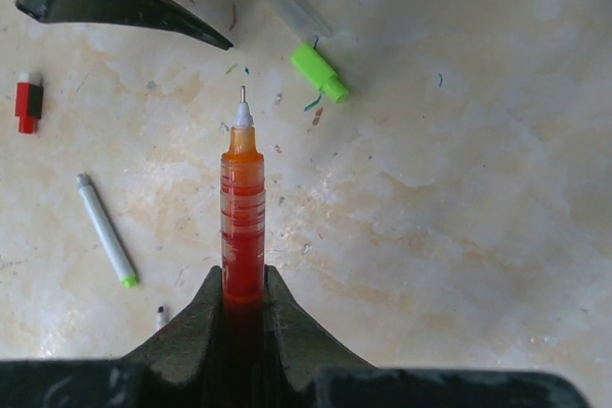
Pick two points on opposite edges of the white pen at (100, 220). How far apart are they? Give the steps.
Physical size ≈ 8.2 cm
Edges: (77, 174), (132, 285)
Size in the image = √((132 − 77)² + (285 − 174)²) = 124 px
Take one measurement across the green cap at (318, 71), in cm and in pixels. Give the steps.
Physical size ≈ 3.6 cm
Edges: (297, 50), (345, 98)
Size in the image = √((345 − 297)² + (98 − 50)²) = 68 px
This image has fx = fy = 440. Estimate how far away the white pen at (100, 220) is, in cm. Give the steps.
Distance = focal length × physical size / size in the image = 440 × 8.2 / 124 = 29.1 cm
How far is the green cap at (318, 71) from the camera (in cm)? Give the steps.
Distance = focal length × physical size / size in the image = 440 × 3.6 / 68 = 23.3 cm
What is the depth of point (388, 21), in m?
0.223
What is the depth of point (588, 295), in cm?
19.5
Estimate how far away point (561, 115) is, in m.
0.197
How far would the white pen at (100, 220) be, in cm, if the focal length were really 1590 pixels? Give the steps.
Distance = focal length × physical size / size in the image = 1590 × 8.2 / 124 = 105.1 cm
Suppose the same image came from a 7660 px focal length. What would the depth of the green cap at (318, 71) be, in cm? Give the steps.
Distance = focal length × physical size / size in the image = 7660 × 3.6 / 68 = 405.5 cm
